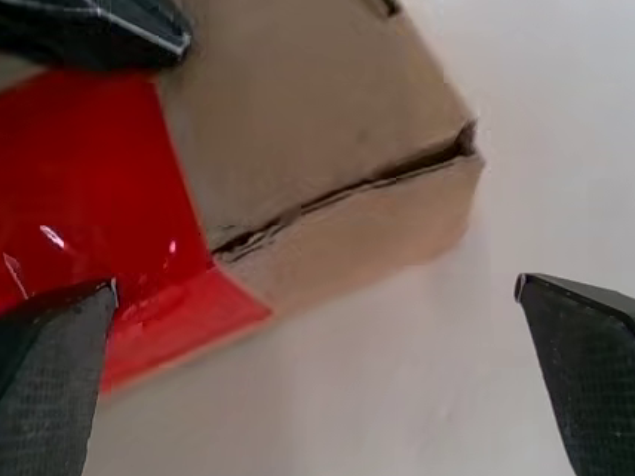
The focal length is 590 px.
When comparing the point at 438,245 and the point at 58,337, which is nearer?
the point at 58,337

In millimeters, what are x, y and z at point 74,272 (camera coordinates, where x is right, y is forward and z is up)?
(-43, 101, -6)

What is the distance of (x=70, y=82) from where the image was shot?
0.364ft

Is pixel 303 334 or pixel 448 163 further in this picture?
pixel 303 334

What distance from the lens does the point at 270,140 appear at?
101mm

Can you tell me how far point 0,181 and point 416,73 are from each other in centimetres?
7.8

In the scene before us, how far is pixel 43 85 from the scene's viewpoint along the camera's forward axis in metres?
0.11

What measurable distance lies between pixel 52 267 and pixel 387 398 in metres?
0.07

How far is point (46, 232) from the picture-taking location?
0.10 meters

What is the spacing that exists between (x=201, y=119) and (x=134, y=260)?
0.091 feet

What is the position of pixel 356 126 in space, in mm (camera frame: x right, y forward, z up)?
(6, 98, 18)

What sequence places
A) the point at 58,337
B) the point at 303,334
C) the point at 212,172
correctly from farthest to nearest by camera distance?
1. the point at 303,334
2. the point at 212,172
3. the point at 58,337

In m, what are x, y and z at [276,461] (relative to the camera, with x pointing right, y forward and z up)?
(-0.009, 0.128, -0.049)

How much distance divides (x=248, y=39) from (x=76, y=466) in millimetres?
77

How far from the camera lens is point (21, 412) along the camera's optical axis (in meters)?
0.06

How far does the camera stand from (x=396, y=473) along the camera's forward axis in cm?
12.5

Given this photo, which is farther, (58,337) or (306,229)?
(306,229)

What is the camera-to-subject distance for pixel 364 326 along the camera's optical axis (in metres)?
0.14

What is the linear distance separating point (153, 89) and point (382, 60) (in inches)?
1.67

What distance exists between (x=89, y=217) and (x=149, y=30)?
0.04 meters

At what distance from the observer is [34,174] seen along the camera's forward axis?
0.11m

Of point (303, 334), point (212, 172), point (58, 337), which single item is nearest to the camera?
point (58, 337)

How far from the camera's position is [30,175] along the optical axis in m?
0.11
